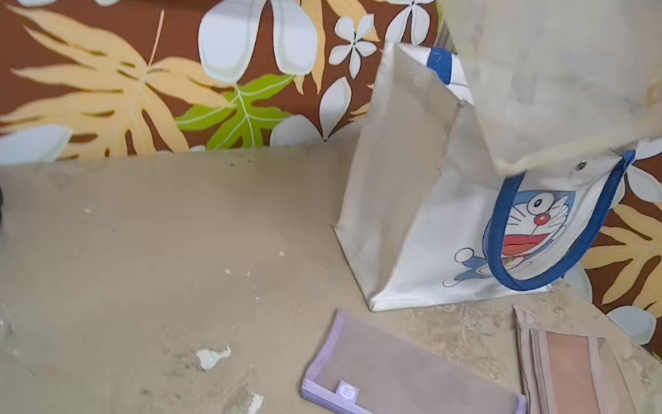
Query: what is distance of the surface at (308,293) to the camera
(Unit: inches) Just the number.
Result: 19.5
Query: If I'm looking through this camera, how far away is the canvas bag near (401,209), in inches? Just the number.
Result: 18.7
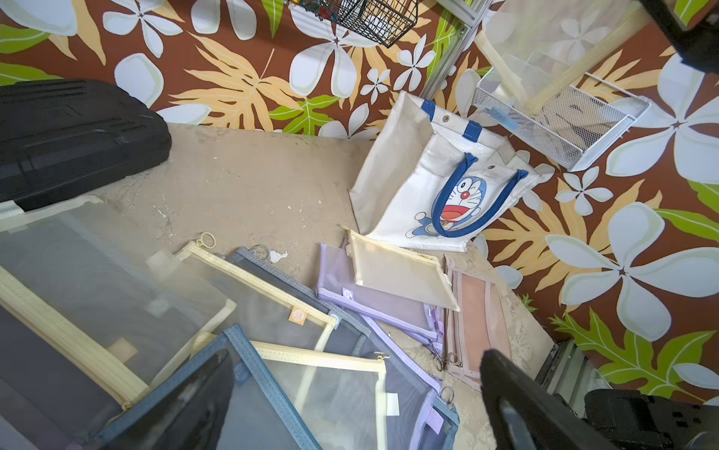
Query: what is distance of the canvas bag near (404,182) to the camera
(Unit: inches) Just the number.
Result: 16.8
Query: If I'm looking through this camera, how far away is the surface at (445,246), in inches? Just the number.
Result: 24.3
